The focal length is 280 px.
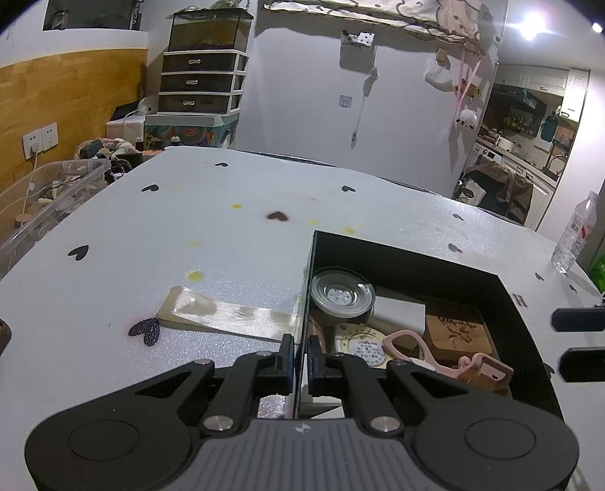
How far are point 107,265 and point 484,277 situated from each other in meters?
0.393

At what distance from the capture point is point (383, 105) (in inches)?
41.91

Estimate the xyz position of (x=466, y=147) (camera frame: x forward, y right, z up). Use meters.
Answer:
(1.109, 0.807, 0.630)

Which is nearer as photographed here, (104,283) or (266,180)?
(104,283)

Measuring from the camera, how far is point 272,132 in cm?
119.1

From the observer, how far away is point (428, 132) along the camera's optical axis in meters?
1.103

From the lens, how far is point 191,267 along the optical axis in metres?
0.272

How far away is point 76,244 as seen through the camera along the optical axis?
0.260 m

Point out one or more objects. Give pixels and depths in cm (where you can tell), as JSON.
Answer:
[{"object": "clear plastic bin", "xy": [49, 196]}, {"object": "black open-topped box", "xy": [503, 298], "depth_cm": 22.3}, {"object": "carved wooden block", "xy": [456, 332], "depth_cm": 23.3}, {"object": "round glass lid", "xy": [342, 293]}, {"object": "water bottle", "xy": [575, 234]}, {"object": "cream wedge", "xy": [227, 314], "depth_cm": 23.1}]

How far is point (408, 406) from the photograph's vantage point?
0.228 feet

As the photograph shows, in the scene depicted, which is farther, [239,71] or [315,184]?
[239,71]

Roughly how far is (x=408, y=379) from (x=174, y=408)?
0.070 metres

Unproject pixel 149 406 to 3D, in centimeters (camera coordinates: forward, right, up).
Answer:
(6.3, -4.2, -3.6)

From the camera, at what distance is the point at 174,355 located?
0.631ft

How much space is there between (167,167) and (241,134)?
871mm

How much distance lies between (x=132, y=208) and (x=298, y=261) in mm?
250

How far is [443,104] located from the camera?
1.002 m

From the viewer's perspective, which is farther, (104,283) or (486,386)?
(104,283)
